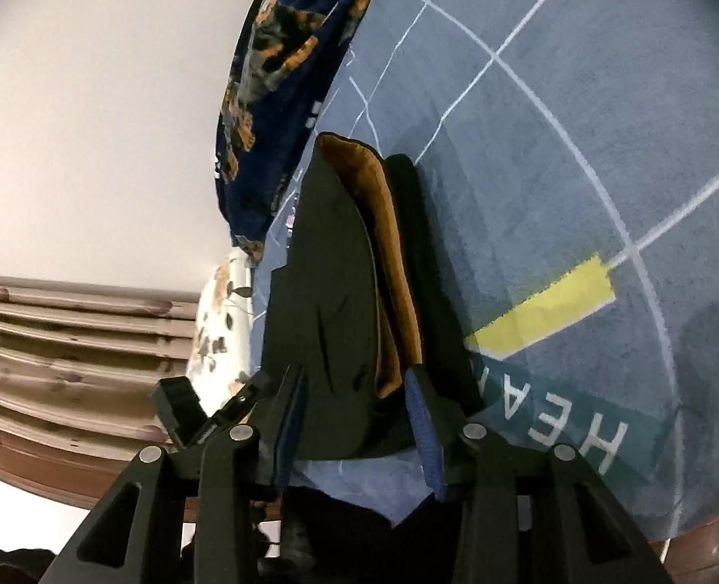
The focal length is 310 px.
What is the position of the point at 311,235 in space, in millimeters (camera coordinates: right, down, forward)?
(-35, -42, 228)

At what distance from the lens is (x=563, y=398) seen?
0.306 ft

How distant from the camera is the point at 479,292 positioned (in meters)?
0.141

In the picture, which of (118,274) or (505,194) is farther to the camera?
(118,274)

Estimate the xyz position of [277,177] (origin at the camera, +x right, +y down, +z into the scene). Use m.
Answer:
(-0.147, -0.206, 0.525)

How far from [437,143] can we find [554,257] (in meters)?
0.107

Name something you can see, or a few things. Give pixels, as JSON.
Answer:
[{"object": "ridged brown wooden headboard", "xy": [51, 344]}]

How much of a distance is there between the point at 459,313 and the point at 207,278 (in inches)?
46.61

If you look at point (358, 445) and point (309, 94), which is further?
point (309, 94)

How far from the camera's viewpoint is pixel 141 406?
981 mm

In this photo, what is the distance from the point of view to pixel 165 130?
57.1 cm

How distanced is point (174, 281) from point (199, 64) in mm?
894

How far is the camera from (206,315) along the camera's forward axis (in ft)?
3.226

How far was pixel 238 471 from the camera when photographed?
64mm

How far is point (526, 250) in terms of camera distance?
117mm

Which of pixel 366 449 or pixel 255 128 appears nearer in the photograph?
pixel 366 449

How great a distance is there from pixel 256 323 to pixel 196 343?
44.0 centimetres

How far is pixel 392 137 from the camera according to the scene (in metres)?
0.225
